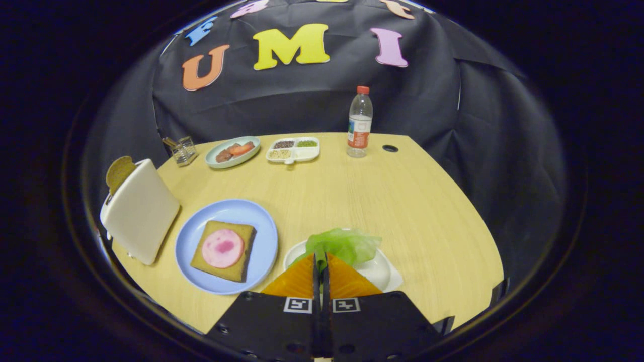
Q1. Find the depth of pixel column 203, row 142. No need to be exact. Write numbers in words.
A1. seventy-one centimetres

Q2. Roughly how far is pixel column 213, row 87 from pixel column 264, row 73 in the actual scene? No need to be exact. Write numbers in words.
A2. thirty centimetres

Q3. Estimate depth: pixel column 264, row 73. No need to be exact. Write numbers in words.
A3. fifty-three centimetres

